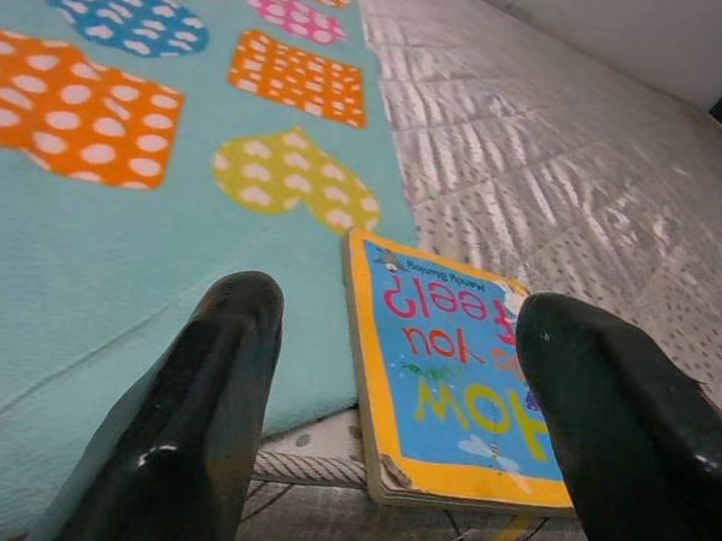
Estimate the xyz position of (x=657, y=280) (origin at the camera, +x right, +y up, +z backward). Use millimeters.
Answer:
(308, -10, -503)

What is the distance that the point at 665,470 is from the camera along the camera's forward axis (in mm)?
59

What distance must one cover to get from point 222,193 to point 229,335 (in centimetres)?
25.5

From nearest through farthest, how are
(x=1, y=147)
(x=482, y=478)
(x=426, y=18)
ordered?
(x=482, y=478) → (x=1, y=147) → (x=426, y=18)

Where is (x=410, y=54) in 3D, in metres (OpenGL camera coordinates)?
(0.069, 0.300, -0.685)

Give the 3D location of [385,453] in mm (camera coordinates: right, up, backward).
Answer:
(11, -81, -217)

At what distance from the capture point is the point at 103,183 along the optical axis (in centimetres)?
27.7

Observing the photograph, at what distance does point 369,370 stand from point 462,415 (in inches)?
2.15

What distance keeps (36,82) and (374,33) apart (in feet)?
1.578

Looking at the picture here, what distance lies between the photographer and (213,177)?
0.320 meters

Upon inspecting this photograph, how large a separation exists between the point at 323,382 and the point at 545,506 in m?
0.123

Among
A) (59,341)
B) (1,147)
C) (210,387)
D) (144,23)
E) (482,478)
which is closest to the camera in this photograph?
(210,387)

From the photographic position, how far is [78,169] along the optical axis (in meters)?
0.278

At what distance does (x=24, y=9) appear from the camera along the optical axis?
365 mm

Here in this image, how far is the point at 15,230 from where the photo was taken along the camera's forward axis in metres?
0.233

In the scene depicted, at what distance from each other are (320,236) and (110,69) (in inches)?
7.84

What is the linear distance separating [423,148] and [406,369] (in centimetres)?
28.8

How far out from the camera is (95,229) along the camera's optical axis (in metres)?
0.252

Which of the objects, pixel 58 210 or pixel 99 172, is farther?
pixel 99 172

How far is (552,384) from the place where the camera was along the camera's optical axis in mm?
89

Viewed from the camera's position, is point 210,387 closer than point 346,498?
Yes

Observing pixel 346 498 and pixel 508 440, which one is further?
pixel 508 440

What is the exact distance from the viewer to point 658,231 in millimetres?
606
